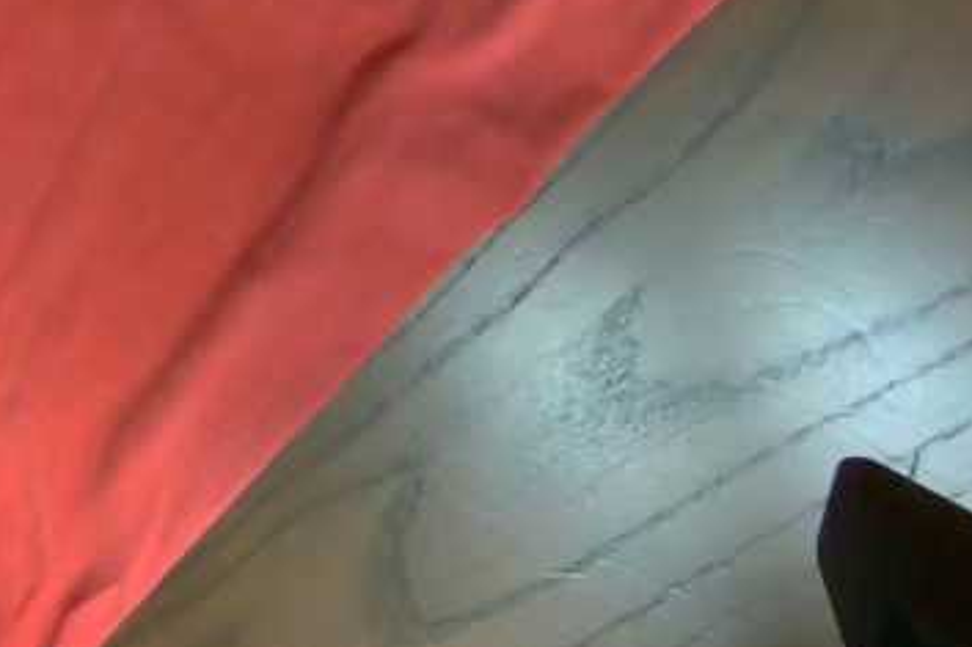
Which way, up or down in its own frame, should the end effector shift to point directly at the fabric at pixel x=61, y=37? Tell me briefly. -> The gripper should go up.
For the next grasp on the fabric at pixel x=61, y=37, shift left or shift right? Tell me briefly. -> Left, I think.
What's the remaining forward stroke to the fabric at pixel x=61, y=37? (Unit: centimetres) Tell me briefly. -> 12.8 cm in the pointing direction.
